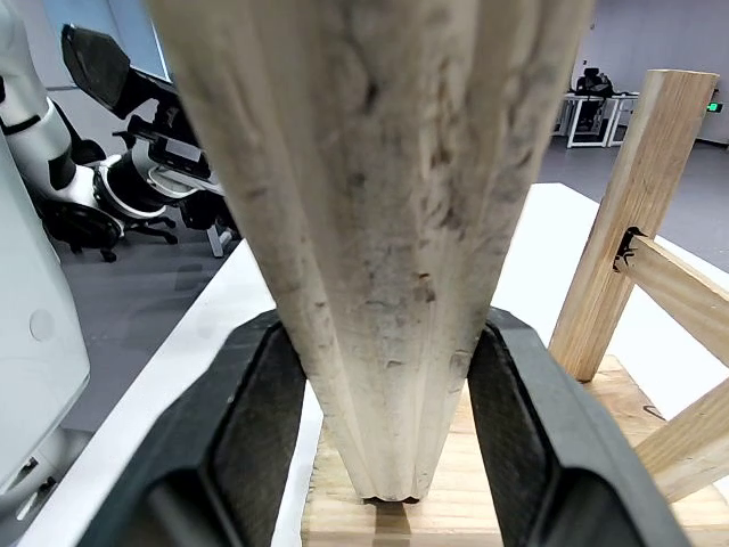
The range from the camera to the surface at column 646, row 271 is 20.6 centimeters.
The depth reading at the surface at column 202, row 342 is 35.9 centimeters.
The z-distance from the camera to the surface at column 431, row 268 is 6.0 centimeters.
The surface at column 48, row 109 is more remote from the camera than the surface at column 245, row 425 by 26.0 centimeters.
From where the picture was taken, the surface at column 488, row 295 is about 6.5 centimeters away.
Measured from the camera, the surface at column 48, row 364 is 25.8 centimeters away.
